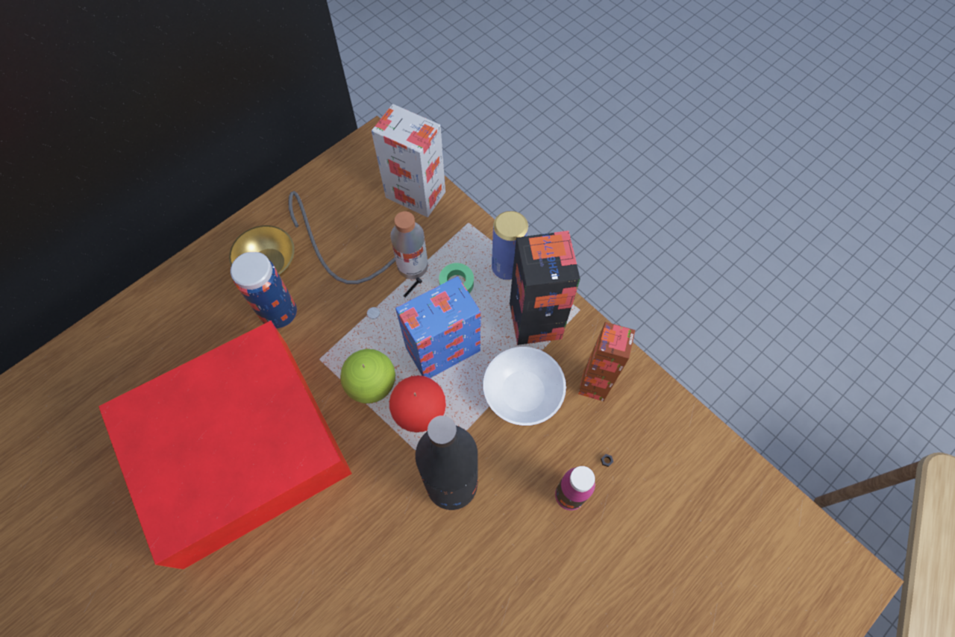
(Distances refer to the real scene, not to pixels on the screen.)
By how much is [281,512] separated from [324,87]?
31.10 inches

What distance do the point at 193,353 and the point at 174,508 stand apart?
27.5 cm

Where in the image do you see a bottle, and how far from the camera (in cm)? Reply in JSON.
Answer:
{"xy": [409, 246], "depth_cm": 100.1}

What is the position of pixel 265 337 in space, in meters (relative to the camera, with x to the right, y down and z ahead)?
(-0.312, 0.028, 0.952)

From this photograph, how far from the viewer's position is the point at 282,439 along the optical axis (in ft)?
2.91

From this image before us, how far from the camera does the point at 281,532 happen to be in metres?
0.92

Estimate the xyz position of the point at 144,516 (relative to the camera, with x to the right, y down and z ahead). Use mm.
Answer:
(-434, 258, 845)

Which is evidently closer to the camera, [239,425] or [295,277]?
[239,425]

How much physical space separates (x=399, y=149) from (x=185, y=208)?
0.47m

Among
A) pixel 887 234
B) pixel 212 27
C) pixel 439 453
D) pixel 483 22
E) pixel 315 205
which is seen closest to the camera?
pixel 439 453

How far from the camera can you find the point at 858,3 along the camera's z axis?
2.40m

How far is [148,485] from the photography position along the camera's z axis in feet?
2.83

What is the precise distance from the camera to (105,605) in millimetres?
883

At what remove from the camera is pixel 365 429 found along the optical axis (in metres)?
0.99

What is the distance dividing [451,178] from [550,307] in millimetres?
1228

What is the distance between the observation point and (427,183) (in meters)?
1.07

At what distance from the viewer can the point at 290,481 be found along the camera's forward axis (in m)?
0.86

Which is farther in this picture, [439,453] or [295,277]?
[295,277]
